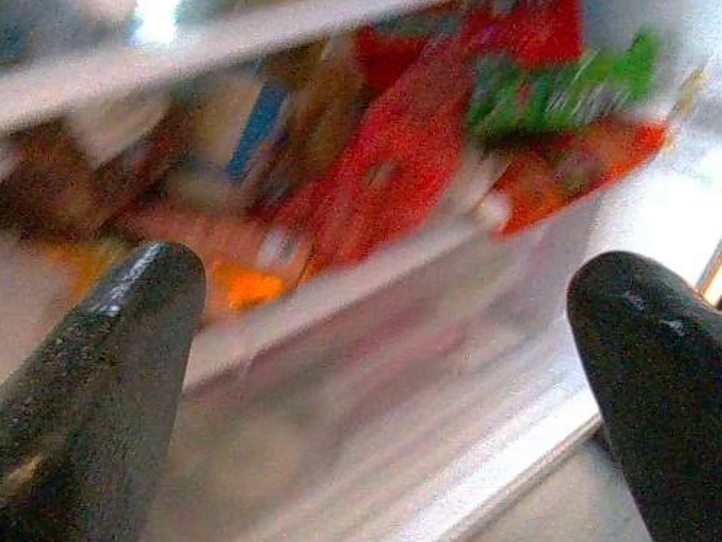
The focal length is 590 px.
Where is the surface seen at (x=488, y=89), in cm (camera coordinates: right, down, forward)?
(9.4, -13.4, 43.3)

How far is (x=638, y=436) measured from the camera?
0.270 feet

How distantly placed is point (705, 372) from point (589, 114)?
18.14 inches

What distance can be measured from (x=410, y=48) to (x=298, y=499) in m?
0.41

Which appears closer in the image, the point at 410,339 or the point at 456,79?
the point at 456,79

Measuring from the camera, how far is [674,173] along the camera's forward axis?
562mm

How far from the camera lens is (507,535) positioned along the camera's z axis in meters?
0.67

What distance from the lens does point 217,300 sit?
38.0cm

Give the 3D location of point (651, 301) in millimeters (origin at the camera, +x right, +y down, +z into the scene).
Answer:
(40, 4, 83)

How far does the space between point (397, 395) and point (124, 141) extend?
372 millimetres

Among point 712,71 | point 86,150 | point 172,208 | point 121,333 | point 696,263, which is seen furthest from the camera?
point 696,263

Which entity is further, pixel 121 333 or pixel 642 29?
pixel 642 29

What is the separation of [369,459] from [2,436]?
57.8cm

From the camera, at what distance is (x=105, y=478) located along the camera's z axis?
0.07 m

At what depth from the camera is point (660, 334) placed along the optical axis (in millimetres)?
79

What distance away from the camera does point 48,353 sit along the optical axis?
0.221ft

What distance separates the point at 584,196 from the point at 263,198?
0.896 ft

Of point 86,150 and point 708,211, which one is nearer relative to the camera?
point 86,150

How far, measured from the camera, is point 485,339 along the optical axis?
62.2 cm

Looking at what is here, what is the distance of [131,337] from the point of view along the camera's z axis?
72 mm

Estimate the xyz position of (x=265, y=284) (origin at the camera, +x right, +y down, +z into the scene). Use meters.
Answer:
(-0.062, 0.008, 0.385)

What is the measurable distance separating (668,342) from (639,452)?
0.02 metres

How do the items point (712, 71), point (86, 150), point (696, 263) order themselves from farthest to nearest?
point (696, 263) → point (712, 71) → point (86, 150)
